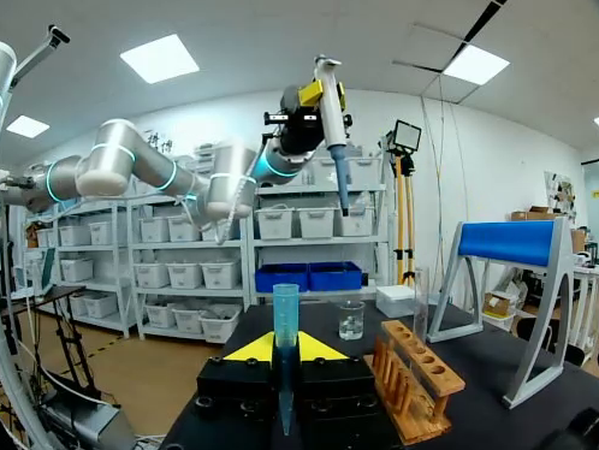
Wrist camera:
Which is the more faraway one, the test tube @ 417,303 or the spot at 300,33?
the spot at 300,33

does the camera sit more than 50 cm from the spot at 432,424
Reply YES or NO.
NO

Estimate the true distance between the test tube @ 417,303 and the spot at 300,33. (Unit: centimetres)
roughly 220.1 cm

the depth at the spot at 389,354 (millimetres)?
roughly 332 mm

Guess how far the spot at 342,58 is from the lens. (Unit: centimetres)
roughly 203.8 cm

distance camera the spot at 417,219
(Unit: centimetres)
roughly 254.8 cm

